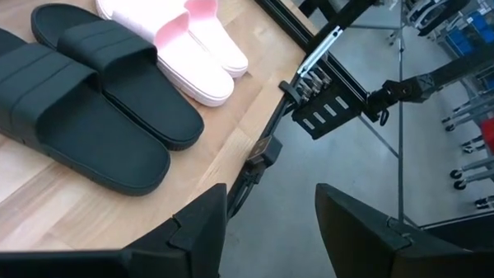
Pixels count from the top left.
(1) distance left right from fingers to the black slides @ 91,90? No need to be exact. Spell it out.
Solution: Left: one hundred eighty-nine millimetres.
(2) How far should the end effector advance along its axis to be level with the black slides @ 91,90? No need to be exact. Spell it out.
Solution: Two hundred six millimetres.
